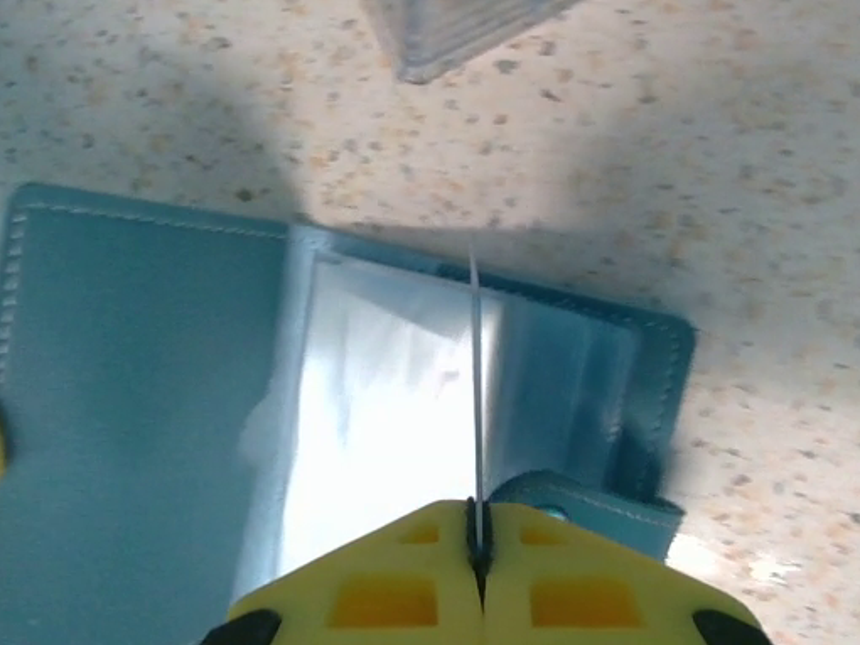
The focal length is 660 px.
[request] What's the approach distance from the fingertips to the small blue folding wallet seen at <226, 395> in cm? No need to be exact.
[reply] 6 centimeters
[request] For the small blue folding wallet seen at <226, 395>, what's the left/right correction for the gripper in cm? No need to be exact.
[reply] Left by 6 centimeters
